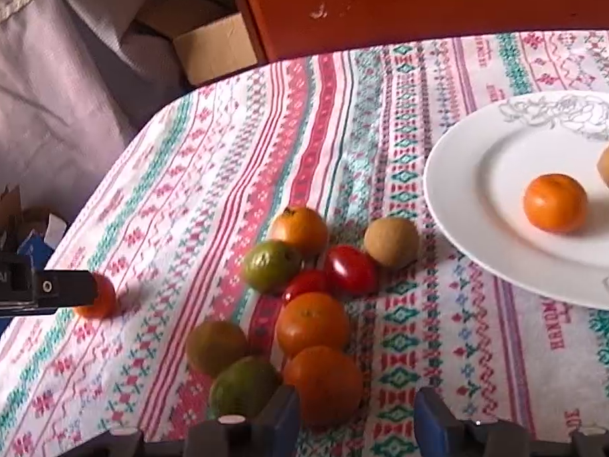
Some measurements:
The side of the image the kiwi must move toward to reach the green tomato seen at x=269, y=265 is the left.
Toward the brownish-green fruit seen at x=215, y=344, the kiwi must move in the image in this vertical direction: down.
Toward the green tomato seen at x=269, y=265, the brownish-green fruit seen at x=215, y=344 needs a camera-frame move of 2 cm to the right, 4 cm up and 3 cm forward.
